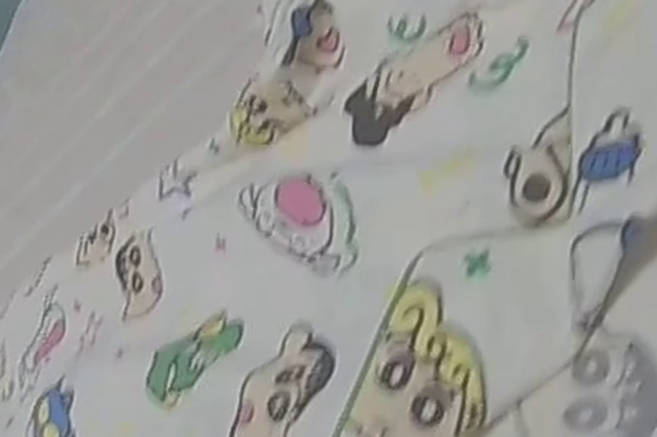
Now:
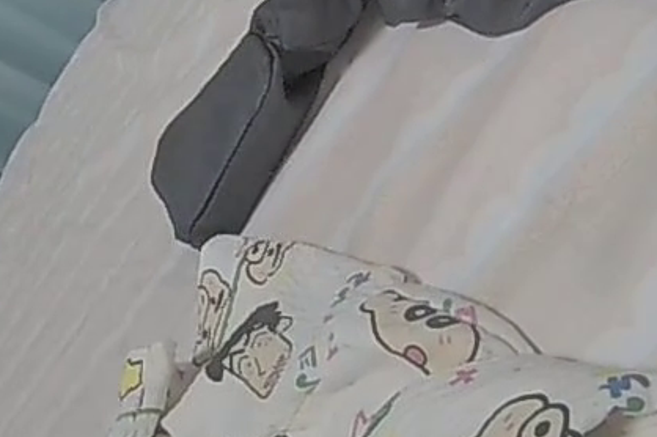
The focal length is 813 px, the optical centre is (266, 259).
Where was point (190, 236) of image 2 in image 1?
out of view
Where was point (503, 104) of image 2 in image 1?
out of view
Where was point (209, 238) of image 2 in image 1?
out of view
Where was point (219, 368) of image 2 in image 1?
out of view
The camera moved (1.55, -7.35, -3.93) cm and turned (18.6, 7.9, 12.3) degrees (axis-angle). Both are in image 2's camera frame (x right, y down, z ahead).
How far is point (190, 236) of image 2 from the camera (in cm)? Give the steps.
Match in image 1: out of view, so can't triangulate
Estimated depth: about 45.0 cm
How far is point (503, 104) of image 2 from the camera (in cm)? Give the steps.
Match in image 1: out of view, so can't triangulate
Estimated depth: about 30.6 cm
